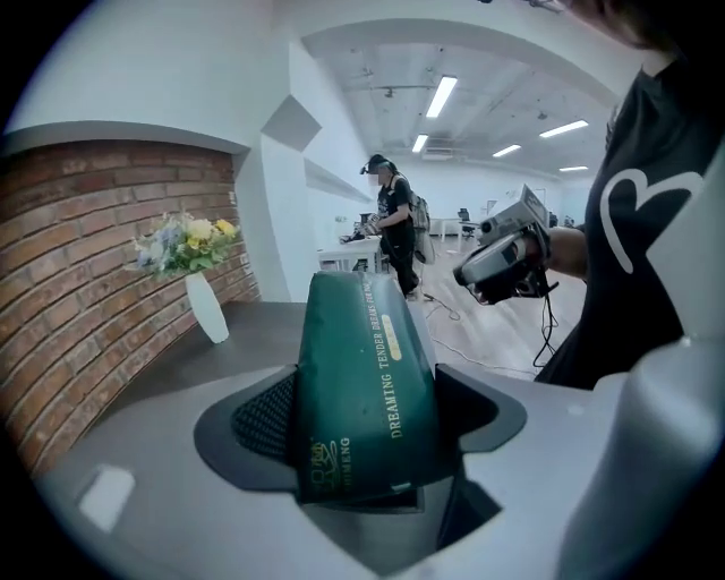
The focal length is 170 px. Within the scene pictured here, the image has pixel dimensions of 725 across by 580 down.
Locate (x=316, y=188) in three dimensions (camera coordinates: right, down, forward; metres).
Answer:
(-0.466, -0.970, 1.489)

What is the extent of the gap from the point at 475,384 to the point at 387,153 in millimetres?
5872

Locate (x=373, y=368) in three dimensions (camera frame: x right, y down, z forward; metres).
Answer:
(0.005, 0.043, 0.086)

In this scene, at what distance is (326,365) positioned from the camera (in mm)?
89

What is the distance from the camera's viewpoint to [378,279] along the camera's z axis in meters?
0.124

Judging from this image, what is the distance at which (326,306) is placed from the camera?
0.109 meters

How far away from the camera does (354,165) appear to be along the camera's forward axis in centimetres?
241.7

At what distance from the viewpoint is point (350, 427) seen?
6.7 centimetres

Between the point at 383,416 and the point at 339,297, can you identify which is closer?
the point at 383,416

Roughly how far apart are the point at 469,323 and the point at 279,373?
1.868 m

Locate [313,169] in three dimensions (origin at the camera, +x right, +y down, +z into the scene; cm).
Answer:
(-42.2, -97.8, 120.5)

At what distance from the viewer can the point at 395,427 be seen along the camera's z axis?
0.066 m

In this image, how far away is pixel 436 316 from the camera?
172.2cm

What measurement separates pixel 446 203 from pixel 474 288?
565.9cm

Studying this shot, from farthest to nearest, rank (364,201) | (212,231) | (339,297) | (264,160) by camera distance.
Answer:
(364,201) → (264,160) → (212,231) → (339,297)

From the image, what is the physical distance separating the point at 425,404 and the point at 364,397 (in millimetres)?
31

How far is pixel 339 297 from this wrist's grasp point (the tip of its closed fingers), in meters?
0.054

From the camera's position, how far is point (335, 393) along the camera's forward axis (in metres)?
0.079

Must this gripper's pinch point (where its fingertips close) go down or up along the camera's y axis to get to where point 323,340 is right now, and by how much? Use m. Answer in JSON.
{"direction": "up", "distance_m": 0.022}

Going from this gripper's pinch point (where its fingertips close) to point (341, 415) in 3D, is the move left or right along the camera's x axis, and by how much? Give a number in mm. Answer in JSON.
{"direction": "left", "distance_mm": 19}

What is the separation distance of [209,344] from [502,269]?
2.213 ft

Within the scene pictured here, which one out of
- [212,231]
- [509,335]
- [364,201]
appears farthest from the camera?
[364,201]

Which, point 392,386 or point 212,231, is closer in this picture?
point 392,386

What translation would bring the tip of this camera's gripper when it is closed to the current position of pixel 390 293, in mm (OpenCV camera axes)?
(9, -50, 5)

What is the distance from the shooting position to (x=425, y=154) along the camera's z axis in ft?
13.561

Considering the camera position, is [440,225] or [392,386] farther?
[440,225]

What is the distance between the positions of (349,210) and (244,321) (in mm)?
2561
